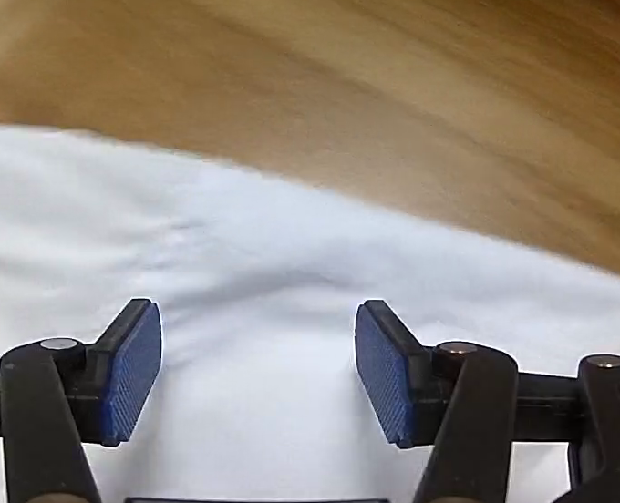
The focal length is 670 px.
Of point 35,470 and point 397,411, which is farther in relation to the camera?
point 397,411

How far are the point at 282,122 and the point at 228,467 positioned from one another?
0.353 feet

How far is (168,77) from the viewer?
221mm

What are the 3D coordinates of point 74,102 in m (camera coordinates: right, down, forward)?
(-0.081, -0.050, 0.219)

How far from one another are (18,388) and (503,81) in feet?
0.602

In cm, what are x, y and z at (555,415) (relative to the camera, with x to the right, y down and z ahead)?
(3.6, 2.5, 9.3)

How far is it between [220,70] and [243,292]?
8.4 cm

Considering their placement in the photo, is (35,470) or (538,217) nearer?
(35,470)

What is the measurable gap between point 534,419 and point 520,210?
0.374 feet

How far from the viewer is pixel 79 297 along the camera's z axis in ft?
0.582

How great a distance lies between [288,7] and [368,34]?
0.102 ft

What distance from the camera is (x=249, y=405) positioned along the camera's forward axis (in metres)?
0.168

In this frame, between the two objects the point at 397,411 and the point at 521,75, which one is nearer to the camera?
the point at 397,411

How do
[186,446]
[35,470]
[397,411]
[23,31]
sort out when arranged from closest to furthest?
[35,470], [397,411], [186,446], [23,31]

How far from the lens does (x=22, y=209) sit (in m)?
0.185

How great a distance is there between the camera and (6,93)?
22.1 cm

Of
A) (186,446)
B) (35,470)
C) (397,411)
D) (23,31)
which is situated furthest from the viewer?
(23,31)

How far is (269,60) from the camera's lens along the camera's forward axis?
22.2cm

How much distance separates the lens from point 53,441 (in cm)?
7.3

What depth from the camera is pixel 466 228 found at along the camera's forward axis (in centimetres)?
19.6

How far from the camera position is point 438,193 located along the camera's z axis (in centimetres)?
20.0

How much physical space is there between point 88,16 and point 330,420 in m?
0.171

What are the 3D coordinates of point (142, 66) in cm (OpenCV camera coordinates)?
(-5.8, -6.4, 22.4)
